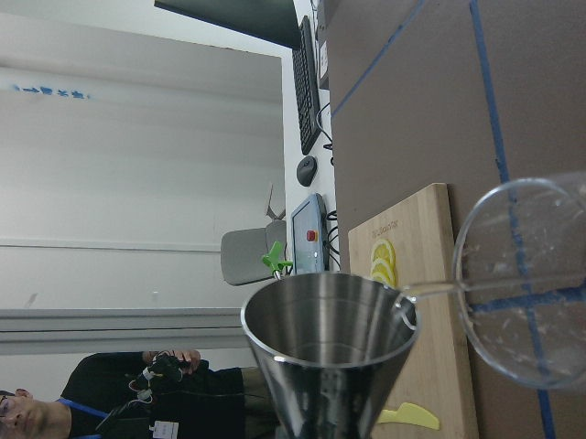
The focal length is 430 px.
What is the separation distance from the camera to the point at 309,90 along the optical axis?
1.264 metres

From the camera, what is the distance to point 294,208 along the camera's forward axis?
1397 millimetres

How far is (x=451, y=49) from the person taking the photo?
48.3 centimetres

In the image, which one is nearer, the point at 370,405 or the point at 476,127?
the point at 370,405

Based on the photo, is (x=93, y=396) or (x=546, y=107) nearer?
(x=546, y=107)

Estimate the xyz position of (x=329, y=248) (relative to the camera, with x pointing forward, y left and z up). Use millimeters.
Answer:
(1059, -89, -66)

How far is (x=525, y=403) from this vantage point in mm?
366

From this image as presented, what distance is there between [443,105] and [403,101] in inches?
3.79

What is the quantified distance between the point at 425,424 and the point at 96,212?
2.416 meters

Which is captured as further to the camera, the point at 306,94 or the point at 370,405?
the point at 306,94

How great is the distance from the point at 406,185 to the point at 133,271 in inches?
86.97

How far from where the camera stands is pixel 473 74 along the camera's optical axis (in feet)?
1.467

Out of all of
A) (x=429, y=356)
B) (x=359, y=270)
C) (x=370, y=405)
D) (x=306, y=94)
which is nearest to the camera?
(x=370, y=405)

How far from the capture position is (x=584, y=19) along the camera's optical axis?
12.87 inches

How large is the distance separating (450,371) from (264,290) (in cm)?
32.3

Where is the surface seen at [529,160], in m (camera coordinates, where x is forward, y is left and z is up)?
(0.372, -0.207, 0.054)

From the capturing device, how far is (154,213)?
2.582m

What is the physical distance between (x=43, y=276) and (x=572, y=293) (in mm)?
2560

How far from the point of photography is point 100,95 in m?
2.359

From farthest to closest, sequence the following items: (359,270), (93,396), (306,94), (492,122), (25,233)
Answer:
(25,233) > (93,396) > (306,94) > (359,270) > (492,122)

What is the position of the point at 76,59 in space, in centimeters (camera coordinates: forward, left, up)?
(224.7, 114.7, 85.9)

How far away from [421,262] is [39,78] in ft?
8.051

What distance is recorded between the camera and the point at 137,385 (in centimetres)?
119.0
